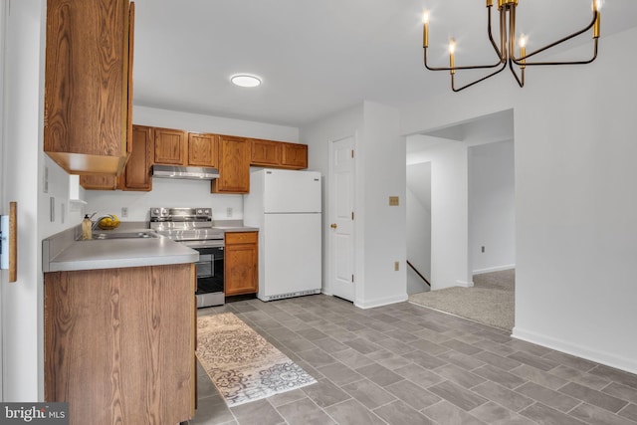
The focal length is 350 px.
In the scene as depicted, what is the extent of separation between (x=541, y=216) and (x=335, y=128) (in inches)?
102

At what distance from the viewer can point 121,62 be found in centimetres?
156

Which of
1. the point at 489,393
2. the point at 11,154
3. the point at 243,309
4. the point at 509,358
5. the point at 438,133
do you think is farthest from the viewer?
the point at 438,133

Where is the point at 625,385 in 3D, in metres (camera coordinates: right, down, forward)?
(1.97, 1.11, 2.26)

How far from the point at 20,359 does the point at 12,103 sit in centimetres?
94

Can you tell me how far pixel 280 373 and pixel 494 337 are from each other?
6.42 feet

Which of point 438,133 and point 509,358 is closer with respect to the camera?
point 509,358

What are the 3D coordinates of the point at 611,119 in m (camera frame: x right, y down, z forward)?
(2.14, -0.68, 2.57)

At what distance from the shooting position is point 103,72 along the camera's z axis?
5.04ft

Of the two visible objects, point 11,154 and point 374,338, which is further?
point 374,338

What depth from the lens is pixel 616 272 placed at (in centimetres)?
254

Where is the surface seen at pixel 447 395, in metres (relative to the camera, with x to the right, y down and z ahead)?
(0.78, 1.11, 2.12)

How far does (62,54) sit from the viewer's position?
148 centimetres

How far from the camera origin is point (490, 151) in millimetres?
5984

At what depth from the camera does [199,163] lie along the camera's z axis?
445 cm

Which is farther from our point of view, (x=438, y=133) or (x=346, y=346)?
(x=438, y=133)

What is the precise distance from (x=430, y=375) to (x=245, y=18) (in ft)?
8.92

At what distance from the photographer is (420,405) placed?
79.5 inches

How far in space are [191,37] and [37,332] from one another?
2.18m

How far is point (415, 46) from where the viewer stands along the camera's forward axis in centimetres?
277

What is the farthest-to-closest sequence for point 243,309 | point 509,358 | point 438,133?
point 438,133, point 243,309, point 509,358

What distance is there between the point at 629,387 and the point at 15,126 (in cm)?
352

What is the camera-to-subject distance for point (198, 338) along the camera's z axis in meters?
3.08
